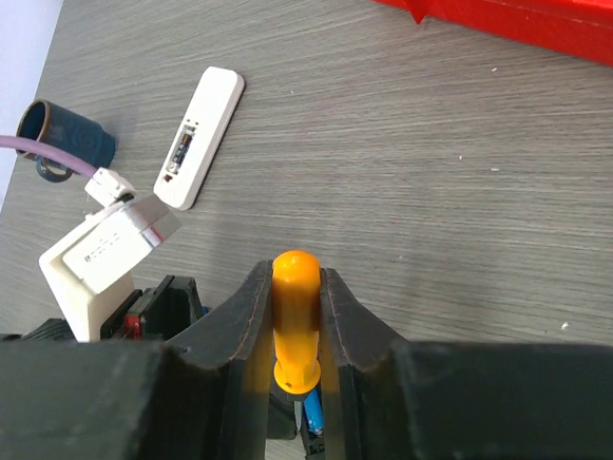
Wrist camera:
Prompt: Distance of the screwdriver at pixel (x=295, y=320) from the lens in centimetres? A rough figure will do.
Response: 14 cm

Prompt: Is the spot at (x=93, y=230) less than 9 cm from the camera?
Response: No

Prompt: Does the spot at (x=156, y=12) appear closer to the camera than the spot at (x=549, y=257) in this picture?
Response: No

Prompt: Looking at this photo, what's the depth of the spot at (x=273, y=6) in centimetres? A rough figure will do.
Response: 37 cm

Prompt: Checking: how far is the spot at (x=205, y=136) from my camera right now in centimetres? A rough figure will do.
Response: 36 cm

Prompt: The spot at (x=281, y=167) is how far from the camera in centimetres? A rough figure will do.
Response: 32 cm

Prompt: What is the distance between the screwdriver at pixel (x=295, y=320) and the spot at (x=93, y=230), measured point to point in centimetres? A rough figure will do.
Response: 10 cm

